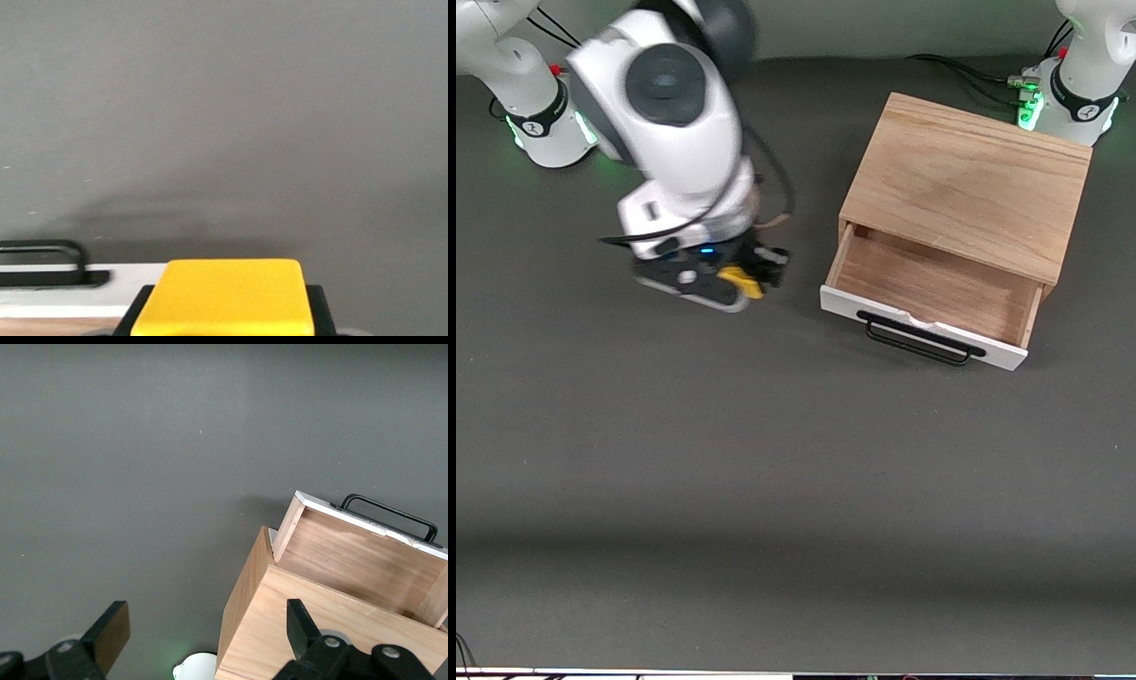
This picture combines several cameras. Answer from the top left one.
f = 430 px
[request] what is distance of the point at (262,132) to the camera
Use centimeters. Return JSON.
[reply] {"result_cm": 45.4}
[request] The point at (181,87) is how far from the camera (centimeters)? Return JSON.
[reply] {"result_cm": 45.1}
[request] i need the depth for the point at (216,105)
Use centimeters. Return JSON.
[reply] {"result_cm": 45.2}
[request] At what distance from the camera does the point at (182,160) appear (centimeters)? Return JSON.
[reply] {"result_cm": 46.6}
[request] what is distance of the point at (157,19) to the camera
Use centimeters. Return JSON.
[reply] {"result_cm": 44.0}
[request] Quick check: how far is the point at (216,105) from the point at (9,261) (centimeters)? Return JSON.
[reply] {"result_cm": 26.0}
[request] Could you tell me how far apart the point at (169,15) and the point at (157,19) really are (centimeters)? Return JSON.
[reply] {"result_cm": 1.3}
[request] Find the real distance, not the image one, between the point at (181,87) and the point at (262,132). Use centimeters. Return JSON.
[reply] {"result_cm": 9.7}
